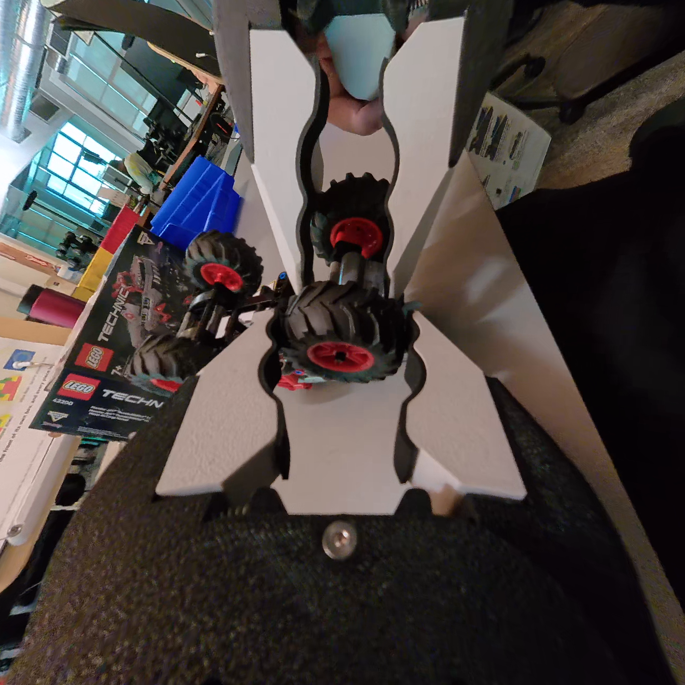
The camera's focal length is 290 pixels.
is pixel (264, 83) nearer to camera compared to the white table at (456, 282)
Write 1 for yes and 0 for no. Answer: 1
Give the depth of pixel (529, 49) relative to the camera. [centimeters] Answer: 126 centimeters
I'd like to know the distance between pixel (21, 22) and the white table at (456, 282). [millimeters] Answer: 7822 millimeters
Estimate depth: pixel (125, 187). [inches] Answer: 161 inches
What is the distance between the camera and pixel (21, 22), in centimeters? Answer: 423 centimeters
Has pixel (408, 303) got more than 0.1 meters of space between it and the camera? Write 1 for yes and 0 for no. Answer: 1
